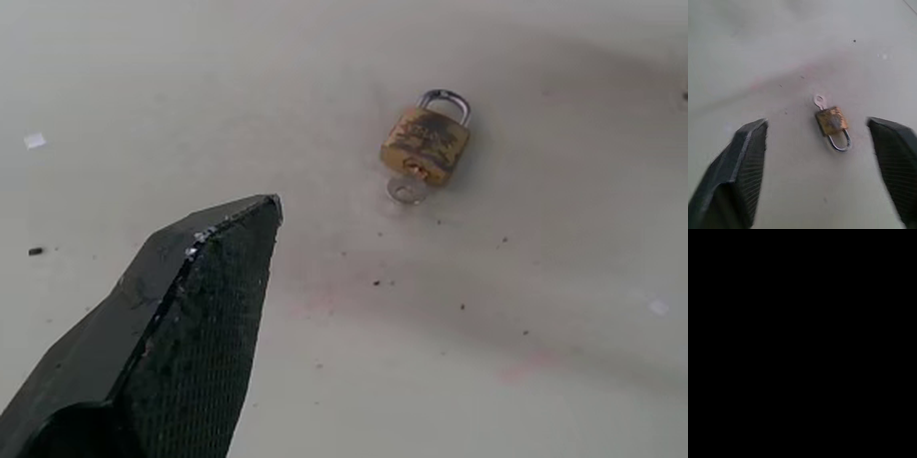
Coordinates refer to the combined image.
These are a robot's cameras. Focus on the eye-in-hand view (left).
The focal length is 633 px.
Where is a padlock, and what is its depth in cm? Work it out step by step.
Pixel: (424, 141)
Edge pixels: (393, 130), (457, 162)
Size in the image = sqrt((457 - 393)^2 + (162 - 130)^2) = 72 px
Real size: about 2.3 cm
Depth = focal length * real size / size in the image = 633 * 2.3 / 72 = 20.2 cm
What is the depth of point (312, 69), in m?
0.229
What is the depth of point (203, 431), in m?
0.071
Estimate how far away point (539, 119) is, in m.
0.227
